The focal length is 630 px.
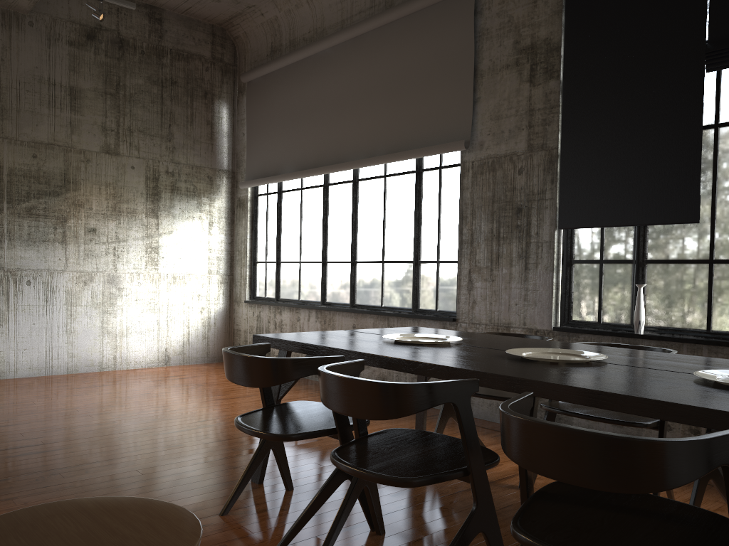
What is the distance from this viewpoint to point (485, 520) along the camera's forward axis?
9.03ft

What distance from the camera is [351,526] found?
11.7ft

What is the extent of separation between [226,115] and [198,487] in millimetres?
7163

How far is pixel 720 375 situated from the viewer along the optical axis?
2.81 metres

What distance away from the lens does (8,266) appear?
26.3 ft

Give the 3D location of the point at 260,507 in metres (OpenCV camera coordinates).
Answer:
(-0.63, 1.30, 3.83)

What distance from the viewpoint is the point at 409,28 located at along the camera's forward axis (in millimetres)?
7073

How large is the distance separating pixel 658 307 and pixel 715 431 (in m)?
1.79

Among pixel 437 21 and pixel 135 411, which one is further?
pixel 437 21

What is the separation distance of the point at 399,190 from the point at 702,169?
3357 mm

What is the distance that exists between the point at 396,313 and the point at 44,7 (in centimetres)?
605

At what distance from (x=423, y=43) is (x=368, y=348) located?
451cm

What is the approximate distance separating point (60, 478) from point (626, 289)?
4596mm

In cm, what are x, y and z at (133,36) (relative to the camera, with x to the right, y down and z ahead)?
(-327, -364, 894)

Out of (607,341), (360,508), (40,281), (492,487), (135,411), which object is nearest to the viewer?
(360,508)

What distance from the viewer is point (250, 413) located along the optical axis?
12.4 ft

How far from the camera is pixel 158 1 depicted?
899 cm

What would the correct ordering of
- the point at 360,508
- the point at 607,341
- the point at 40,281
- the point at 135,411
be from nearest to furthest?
the point at 360,508 → the point at 607,341 → the point at 135,411 → the point at 40,281

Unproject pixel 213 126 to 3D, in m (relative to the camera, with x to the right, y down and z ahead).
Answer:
(-2.35, -2.60, 9.80)

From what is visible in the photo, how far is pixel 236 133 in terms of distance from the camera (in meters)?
10.1

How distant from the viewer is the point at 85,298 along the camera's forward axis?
864cm

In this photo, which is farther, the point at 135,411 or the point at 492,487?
the point at 135,411
